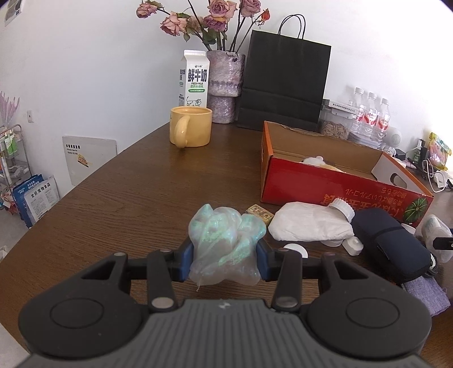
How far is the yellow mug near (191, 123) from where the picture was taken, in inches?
16.9 in
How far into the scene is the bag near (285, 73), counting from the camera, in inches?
22.1 in
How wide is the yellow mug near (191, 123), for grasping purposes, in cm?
9.2 cm
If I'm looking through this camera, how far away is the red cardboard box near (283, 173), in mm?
268 mm
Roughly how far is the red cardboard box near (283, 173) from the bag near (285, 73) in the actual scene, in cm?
45.7 cm
